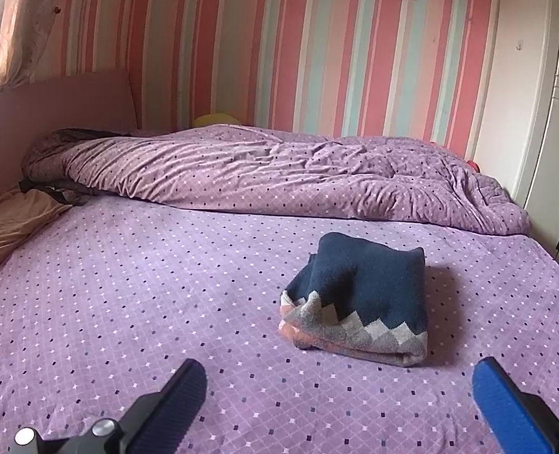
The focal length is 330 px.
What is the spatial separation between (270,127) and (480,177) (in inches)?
48.23

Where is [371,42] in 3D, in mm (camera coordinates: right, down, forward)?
(463, -1059, 1589)

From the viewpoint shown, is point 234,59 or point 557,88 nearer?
point 557,88

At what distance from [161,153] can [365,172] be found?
2.451ft

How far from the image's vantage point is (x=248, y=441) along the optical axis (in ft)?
1.229

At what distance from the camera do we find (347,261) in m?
0.620

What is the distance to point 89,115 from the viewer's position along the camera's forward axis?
61.57 inches

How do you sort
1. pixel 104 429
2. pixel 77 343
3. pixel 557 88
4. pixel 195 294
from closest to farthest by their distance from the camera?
pixel 104 429 → pixel 77 343 → pixel 195 294 → pixel 557 88

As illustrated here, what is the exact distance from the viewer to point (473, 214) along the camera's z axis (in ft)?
3.218

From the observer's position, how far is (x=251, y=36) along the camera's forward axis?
5.583 ft

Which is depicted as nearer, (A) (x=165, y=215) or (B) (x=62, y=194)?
(A) (x=165, y=215)

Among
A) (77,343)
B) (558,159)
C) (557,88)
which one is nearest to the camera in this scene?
(77,343)

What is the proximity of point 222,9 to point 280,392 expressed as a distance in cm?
201.6

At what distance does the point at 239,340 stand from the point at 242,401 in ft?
0.453

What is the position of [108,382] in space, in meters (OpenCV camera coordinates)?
(-0.298, 0.244, 0.449)

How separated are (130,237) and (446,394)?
89.8 centimetres

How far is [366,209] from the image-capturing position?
1022mm

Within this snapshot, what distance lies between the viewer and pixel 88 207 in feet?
3.624

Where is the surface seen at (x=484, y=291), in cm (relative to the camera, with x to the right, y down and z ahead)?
(49.7, 15.0, 67.7)

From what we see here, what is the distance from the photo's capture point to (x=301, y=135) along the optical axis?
1603mm

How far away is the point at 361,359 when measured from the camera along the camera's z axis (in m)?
0.518

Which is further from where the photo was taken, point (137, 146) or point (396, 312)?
point (137, 146)

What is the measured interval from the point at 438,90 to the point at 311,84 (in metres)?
0.732
